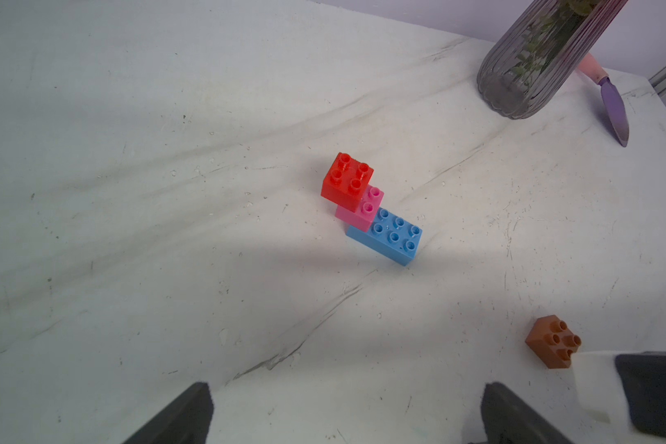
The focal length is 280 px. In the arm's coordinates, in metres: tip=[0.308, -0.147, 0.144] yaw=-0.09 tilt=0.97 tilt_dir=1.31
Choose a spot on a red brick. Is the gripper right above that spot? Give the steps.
Red brick: at (346, 181)
Spot straight below the gripper: (310, 397)
Offset right in the image ≈ 0.012 m
Offset up in the image ≈ 0.140 m
Image right, in the arm's axes = (cos(yaw), sin(yaw)) = (cos(-0.09), sin(-0.09)) = (0.996, -0.090)
Image up, in the arm's axes = (-sin(yaw), cos(yaw)) = (0.090, 0.996)
Move = offset right × image right + offset up × image up = 0.012 × (0.996, -0.090) + 0.140 × (0.090, 0.996) = (0.025, 0.138) m
Goal = tip + move = (0.308, -0.147) + (0.025, 0.138) = (0.333, -0.009) m
Distance to move = √(0.025² + 0.138²) = 0.140 m
Lined up (within 0.02 m)? 0.140 ≥ 0.02, so no
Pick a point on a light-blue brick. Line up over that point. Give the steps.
Light-blue brick: at (394, 239)
Spot straight below the gripper: (310, 397)
Offset right in the image ≈ 0.065 m
Offset up in the image ≈ 0.117 m
Image right, in the arm's axes = (cos(yaw), sin(yaw)) = (cos(-0.09), sin(-0.09)) = (0.996, -0.090)
Image up, in the arm's axes = (-sin(yaw), cos(yaw)) = (0.090, 0.996)
Move = offset right × image right + offset up × image up = 0.065 × (0.996, -0.090) + 0.117 × (0.090, 0.996) = (0.075, 0.111) m
Goal = tip + move = (0.308, -0.147) + (0.075, 0.111) = (0.383, -0.036) m
Distance to move = √(0.075² + 0.111²) = 0.134 m
Lined up already (within 0.02 m)? 0.134 ≥ 0.02, so no
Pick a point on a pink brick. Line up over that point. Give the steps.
Pink brick: at (365, 208)
Spot straight below the gripper: (310, 397)
Offset right in the image ≈ 0.032 m
Offset up in the image ≈ 0.130 m
Image right, in the arm's axes = (cos(yaw), sin(yaw)) = (cos(-0.09), sin(-0.09)) = (0.996, -0.090)
Image up, in the arm's axes = (-sin(yaw), cos(yaw)) = (0.090, 0.996)
Move = offset right × image right + offset up × image up = 0.032 × (0.996, -0.090) + 0.130 × (0.090, 0.996) = (0.044, 0.127) m
Goal = tip + move = (0.308, -0.147) + (0.044, 0.127) = (0.352, -0.020) m
Distance to move = √(0.044² + 0.127²) = 0.134 m
Lined up already (within 0.02 m)? 0.134 ≥ 0.02, so no
